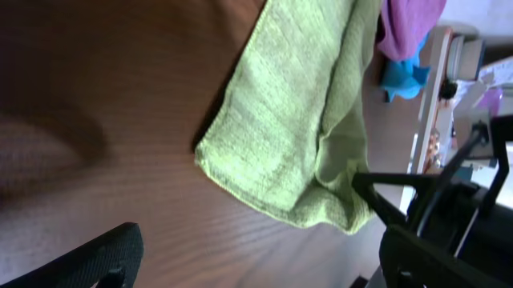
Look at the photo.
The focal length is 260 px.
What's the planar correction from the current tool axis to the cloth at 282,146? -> Right by 2.1 centimeters, down by 2.8 centimeters.
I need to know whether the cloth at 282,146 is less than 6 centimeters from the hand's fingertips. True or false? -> False.
